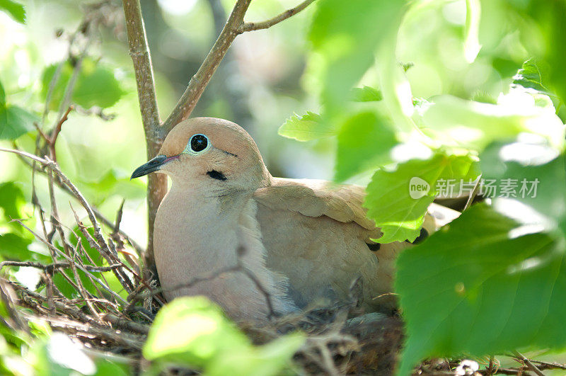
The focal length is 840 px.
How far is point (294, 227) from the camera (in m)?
0.531
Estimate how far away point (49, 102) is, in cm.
53.7
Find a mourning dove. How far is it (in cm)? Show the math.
Position in the image: (259, 228)
Edge pixels: (134, 173), (390, 287)
Span in the image = √((390 - 134)² + (287 - 173)²) = 280 px
Actual span ≈ 17.9 cm
Distance from the camera = focal length × actual span / span in the image = 840 × 17.9 / 280 = 53.7 cm
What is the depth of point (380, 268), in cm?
54.2
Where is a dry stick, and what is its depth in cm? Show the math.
Position in the image: (95, 226)
Edge pixels: (47, 158), (131, 290)
Span in the image = √((131 - 47)² + (290 - 158)²) = 156 px
Actual span ≈ 9.2 cm
Distance from the camera = focal length × actual span / span in the image = 840 × 9.2 / 156 = 49.5 cm
